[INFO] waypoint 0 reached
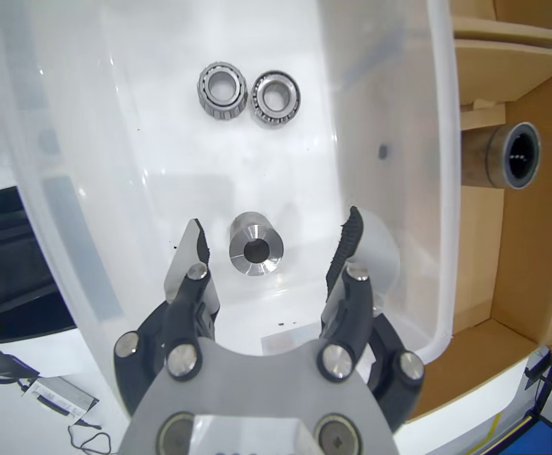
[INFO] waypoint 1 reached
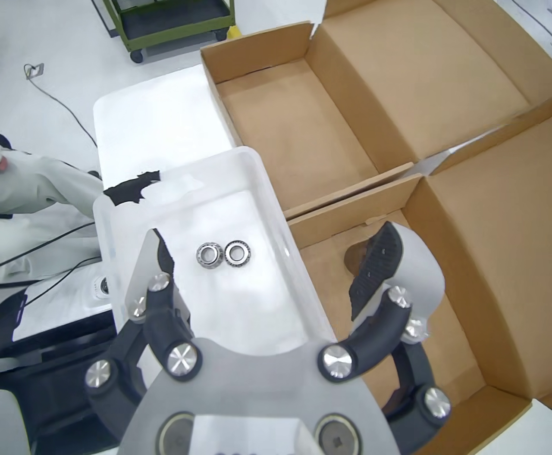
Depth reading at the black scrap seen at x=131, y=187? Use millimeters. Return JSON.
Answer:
{"answer_mm": 231}
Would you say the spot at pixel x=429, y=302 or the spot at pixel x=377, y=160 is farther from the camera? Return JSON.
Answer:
{"answer": "spot at pixel x=377, y=160"}
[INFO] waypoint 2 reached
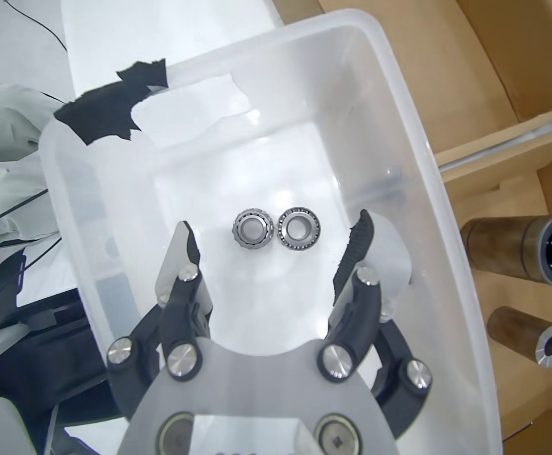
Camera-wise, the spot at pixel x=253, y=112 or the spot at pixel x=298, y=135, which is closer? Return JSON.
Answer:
{"answer": "spot at pixel x=253, y=112"}
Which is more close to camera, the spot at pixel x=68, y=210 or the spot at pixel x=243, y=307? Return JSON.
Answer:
{"answer": "spot at pixel x=68, y=210"}
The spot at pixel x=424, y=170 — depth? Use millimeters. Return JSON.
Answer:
{"answer_mm": 99}
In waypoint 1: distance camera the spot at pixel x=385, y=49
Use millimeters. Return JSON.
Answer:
{"answer_mm": 307}
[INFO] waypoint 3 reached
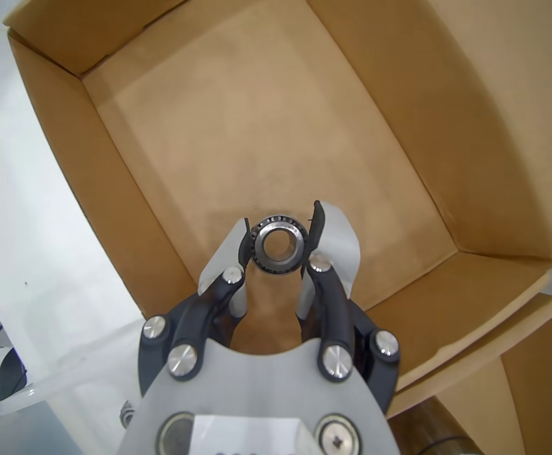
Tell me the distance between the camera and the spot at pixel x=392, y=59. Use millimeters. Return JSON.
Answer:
{"answer_mm": 122}
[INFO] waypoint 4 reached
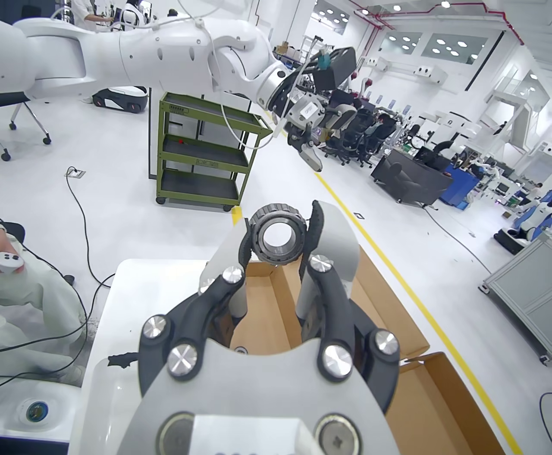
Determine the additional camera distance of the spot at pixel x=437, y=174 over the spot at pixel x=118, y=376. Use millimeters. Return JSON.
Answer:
{"answer_mm": 2463}
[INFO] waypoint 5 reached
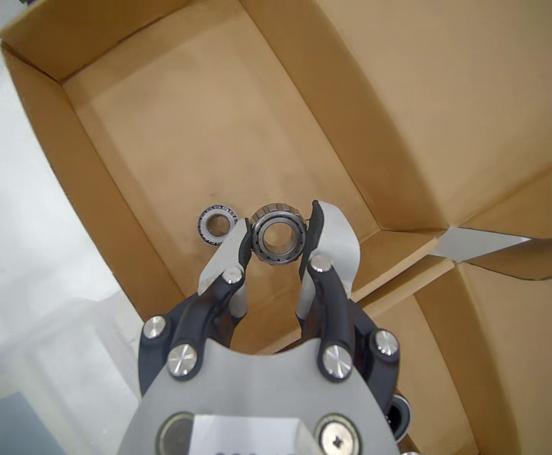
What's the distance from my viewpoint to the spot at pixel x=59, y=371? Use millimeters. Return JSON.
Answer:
{"answer_mm": 196}
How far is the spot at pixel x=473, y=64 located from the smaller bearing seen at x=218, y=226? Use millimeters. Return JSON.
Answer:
{"answer_mm": 229}
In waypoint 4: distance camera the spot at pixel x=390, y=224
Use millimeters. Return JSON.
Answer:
{"answer_mm": 2551}
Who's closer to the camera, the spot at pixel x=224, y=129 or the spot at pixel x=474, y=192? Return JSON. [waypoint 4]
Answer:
{"answer": "spot at pixel x=224, y=129"}
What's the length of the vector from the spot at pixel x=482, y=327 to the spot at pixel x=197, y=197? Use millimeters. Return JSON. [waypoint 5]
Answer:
{"answer_mm": 252}
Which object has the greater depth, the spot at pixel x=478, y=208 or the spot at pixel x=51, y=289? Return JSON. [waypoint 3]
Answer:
{"answer": "spot at pixel x=51, y=289"}
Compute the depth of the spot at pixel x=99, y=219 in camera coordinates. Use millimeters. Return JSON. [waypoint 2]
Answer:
{"answer_mm": 128}
